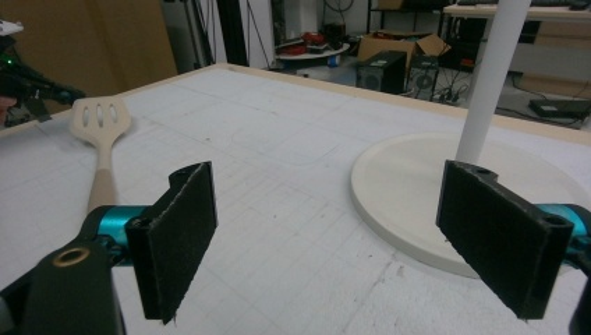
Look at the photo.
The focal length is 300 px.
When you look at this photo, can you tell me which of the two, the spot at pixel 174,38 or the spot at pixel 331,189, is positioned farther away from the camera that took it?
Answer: the spot at pixel 174,38
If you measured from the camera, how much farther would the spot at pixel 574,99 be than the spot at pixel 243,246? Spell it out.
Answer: one hundred sixty centimetres
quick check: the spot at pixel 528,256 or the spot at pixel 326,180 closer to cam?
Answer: the spot at pixel 528,256
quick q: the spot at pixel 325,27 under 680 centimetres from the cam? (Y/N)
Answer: Y
